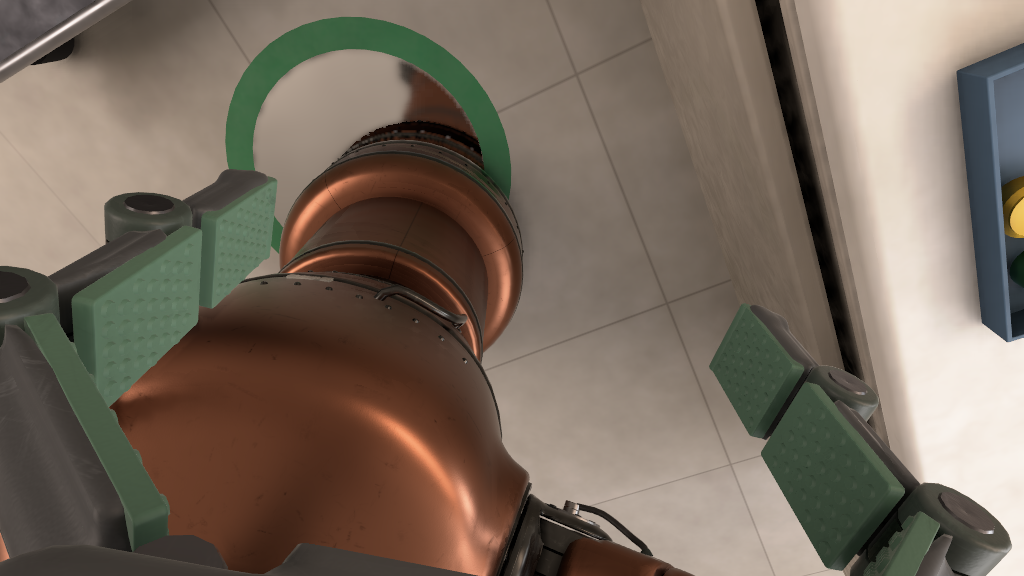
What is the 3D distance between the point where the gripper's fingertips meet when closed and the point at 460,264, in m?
0.834

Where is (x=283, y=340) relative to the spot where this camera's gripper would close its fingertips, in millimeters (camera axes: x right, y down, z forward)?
(-165, 41, 246)

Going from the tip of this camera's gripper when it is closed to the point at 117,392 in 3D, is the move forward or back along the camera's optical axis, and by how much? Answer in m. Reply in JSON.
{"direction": "back", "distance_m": 0.066}

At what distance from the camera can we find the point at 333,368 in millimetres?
411

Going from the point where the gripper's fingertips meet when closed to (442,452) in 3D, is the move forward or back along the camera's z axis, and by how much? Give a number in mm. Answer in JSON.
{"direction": "forward", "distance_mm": 250}

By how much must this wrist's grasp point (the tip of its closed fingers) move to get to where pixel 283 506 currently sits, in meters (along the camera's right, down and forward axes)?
(-0.158, 0.154, 0.226)

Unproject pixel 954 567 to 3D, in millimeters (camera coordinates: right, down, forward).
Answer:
(78, 49, 101)

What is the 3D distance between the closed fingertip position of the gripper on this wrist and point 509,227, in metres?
1.012

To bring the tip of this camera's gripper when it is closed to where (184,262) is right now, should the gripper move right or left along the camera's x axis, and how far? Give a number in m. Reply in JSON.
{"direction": "left", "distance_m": 0.066}

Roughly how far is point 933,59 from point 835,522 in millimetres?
396

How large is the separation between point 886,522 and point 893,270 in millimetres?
415

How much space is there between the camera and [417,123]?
4.049 feet

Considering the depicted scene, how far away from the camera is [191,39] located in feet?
3.823

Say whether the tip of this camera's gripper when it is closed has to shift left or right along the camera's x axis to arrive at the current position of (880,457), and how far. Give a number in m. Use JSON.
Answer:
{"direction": "right", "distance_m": 0.077}

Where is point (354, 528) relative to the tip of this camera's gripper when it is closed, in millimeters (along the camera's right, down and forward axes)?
(-111, 172, 234)

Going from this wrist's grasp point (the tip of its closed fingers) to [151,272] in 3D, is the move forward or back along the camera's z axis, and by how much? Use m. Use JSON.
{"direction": "back", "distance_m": 0.065}

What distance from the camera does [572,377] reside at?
154.9 cm

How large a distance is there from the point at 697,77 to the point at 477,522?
2.113ft

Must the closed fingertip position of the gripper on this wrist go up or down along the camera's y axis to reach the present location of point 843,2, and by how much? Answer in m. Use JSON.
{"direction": "up", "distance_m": 0.181}

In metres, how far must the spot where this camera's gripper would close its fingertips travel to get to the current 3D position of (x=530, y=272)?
1.231
